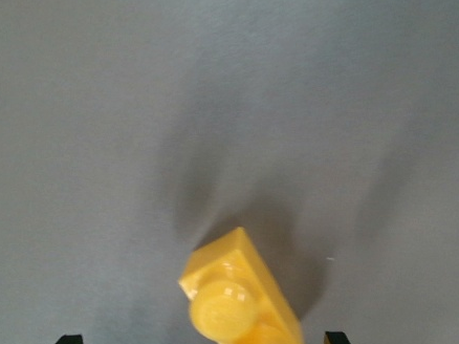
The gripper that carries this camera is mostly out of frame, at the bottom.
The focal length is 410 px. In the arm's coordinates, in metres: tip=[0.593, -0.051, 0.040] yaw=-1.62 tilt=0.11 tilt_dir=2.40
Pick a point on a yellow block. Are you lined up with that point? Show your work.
Yellow block: at (243, 326)
Going straight down, the gripper lands at: (206, 341)
Error right in the picture ≈ 0.015 m
Error up in the picture ≈ 0.007 m
Picture right, in the arm's axes = (cos(yaw), sin(yaw)) = (cos(-1.62), sin(-1.62)) = (-0.049, -0.999)
Picture up, in the arm's axes = (-sin(yaw), cos(yaw)) = (0.999, -0.049)
Move = error right · picture right + error up · picture up = 0.015 · (-0.049, -0.999) + 0.007 · (0.999, -0.049) = (0.006, -0.015) m
Target = tip + move = (0.593, -0.051) + (0.006, -0.015) = (0.599, -0.066) m
Length of the move = √(0.006² + (-0.015)²) = 0.016 m
Lined up (within 0.02 m)? 0.016 < 0.02, so yes
